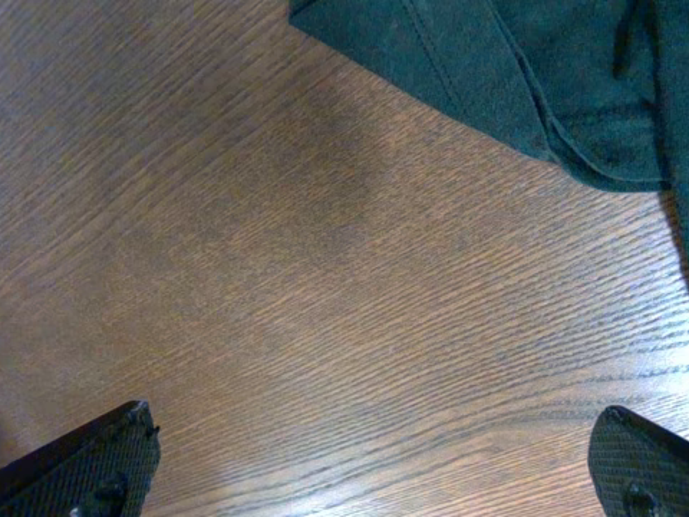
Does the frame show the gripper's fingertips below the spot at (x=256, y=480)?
No.
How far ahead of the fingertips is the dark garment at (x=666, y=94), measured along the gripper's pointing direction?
About 0.085 m along the axis.
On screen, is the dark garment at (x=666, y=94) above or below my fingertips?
In the frame, the dark garment at (x=666, y=94) is above the fingertips.
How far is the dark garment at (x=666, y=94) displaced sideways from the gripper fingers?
Approximately 0.094 m right.
